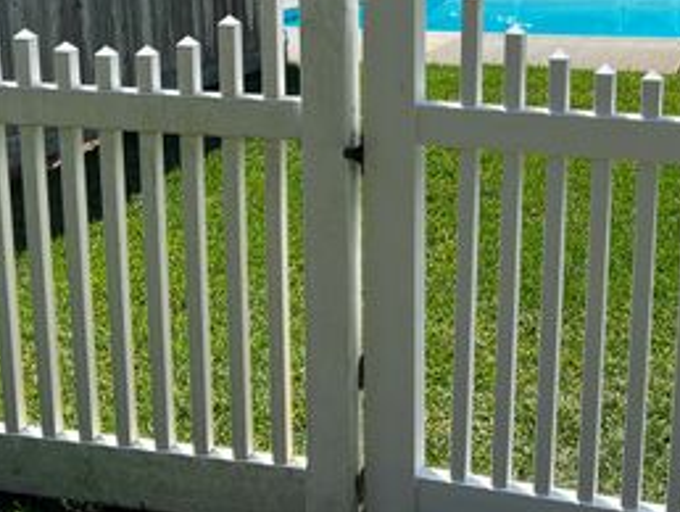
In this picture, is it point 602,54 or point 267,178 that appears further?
point 602,54

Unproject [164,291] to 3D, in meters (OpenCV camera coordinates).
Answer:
(-0.43, 0.08, 3.24)

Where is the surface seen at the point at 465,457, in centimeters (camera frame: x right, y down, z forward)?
(30, 47, 302)

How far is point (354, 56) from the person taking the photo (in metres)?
2.86

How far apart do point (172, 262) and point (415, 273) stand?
2.69m

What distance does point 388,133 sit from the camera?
2.87 m

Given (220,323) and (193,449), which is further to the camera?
(220,323)

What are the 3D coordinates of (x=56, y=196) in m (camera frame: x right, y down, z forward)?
(-1.48, -0.32, 6.87)

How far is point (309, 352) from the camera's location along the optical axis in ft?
10.00

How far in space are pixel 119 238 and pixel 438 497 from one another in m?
1.00

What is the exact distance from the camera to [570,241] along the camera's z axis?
18.1 ft

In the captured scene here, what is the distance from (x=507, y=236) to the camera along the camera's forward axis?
284 cm

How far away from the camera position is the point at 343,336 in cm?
300

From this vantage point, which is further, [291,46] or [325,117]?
[291,46]

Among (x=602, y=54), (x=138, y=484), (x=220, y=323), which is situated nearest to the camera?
(x=138, y=484)

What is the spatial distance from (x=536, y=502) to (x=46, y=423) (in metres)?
1.30

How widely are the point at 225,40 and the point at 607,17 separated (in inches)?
646

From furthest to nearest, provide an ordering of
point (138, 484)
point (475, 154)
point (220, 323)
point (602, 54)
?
point (602, 54), point (220, 323), point (138, 484), point (475, 154)

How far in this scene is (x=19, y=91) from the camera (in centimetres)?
320

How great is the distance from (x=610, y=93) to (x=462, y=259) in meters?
0.51

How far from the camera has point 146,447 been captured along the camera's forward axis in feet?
11.0

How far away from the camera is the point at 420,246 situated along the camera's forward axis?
2919 mm

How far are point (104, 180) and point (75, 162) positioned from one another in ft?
0.32
